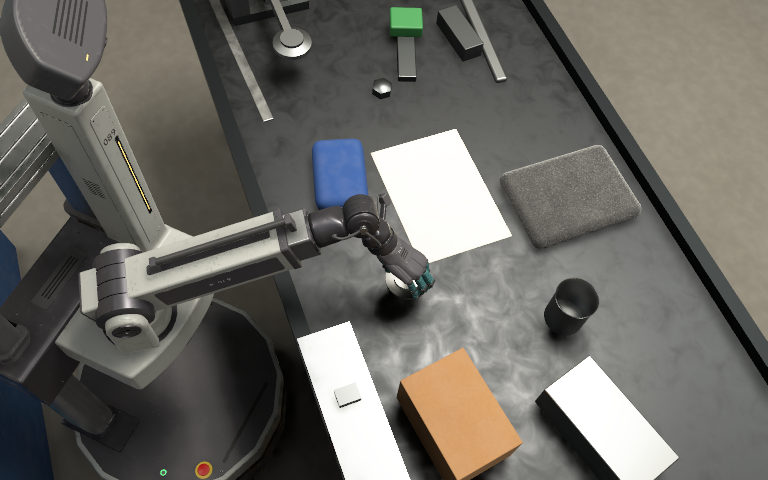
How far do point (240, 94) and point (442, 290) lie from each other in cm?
75.9

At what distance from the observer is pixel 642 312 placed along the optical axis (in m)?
1.658

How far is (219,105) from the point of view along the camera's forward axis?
6.018 feet

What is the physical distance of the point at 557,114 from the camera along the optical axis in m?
1.922

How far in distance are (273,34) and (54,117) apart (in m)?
0.899

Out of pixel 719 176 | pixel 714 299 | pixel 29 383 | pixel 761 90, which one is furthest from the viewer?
pixel 761 90

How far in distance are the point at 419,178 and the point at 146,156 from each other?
143.9 centimetres

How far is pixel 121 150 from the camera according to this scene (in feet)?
4.434

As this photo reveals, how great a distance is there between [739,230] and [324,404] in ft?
7.113

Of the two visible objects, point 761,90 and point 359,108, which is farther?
point 761,90

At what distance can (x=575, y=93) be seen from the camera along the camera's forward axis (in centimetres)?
196.0

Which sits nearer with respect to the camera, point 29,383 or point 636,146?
point 29,383

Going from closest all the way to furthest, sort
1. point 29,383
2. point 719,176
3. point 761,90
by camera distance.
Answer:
1. point 29,383
2. point 719,176
3. point 761,90

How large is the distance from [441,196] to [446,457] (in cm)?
66.7

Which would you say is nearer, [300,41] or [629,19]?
[300,41]

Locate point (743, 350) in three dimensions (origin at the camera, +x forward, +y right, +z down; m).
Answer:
(1.626, 0.816, 0.251)

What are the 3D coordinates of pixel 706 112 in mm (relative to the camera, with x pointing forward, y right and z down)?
(3053, 1375, -543)

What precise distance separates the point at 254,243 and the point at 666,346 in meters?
0.950

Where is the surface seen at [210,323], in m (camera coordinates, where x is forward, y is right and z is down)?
(2.224, -0.539, 0.259)

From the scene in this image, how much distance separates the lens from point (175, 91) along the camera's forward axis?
2960 mm

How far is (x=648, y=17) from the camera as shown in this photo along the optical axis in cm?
330.4

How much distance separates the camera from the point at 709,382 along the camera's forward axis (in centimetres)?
158.6

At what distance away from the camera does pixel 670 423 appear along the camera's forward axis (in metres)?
1.537
